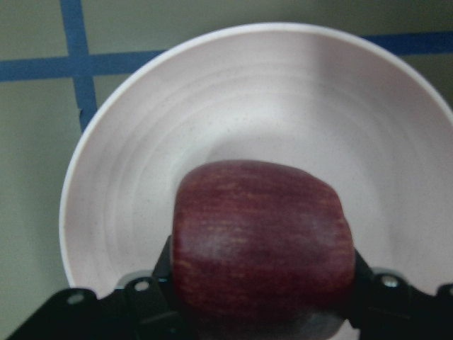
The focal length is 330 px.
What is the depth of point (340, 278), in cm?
11.0
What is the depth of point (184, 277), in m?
0.108
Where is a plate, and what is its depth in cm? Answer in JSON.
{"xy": [310, 98], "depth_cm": 15.8}
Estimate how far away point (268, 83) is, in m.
0.155
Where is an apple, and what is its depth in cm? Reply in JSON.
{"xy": [263, 258], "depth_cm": 10.6}
